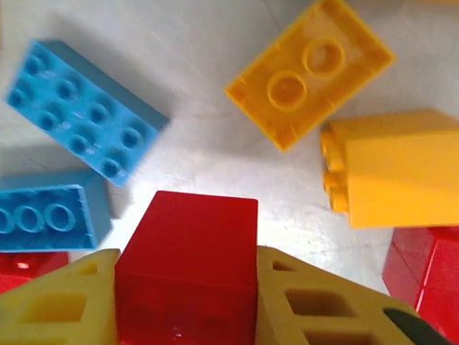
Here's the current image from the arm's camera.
Input: Would the red lego at pixel (187, 288) take up less of the picture if it were relocated to the yellow brick at pixel (403, 169)'s position?
Options: yes | no
Output: yes
Input: Seen from the camera, does reaching the yellow brick at pixel (403, 169) from its left put the hand between the red lego at pixel (187, 288) and the yellow brick at pixel (403, 169)?
Options: yes | no
Output: yes
Input: Suppose the frame gets spun around a half turn. Would the yellow brick at pixel (403, 169) then be to the right or left of the long blue brick at pixel (60, 91)?
Options: left | right
Output: left
Input: Is this statement true or false: the long blue brick at pixel (60, 91) is not to the right of the red lego at pixel (187, 288)?
Options: true | false
Output: true
Input: If both were identical tools, which would look larger to this wrist camera, the long blue brick at pixel (60, 91) or the red lego at pixel (187, 288)?
Options: the long blue brick | the red lego
Output: the red lego
